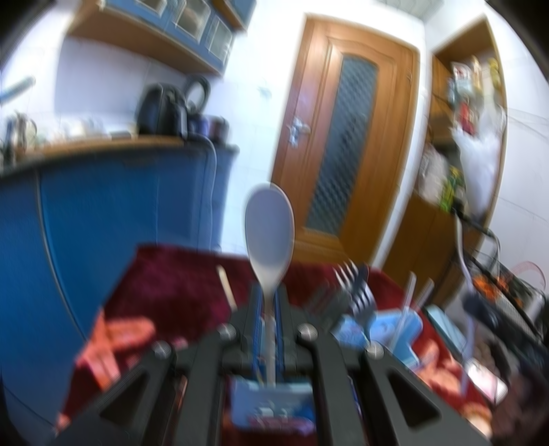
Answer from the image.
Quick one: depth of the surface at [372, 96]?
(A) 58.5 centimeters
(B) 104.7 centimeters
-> (B)
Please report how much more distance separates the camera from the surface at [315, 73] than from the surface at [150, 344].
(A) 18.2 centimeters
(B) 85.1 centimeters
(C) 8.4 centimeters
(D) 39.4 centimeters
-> (B)
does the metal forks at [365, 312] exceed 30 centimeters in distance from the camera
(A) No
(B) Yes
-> (A)
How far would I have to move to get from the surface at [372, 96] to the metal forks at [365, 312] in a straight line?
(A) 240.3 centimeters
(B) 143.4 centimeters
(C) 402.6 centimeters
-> (B)
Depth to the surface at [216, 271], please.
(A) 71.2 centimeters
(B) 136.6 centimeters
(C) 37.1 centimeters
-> (C)
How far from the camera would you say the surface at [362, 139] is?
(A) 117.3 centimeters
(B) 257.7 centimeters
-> (A)
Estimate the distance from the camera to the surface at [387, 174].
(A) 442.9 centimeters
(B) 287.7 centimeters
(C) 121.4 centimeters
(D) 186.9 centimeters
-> (C)
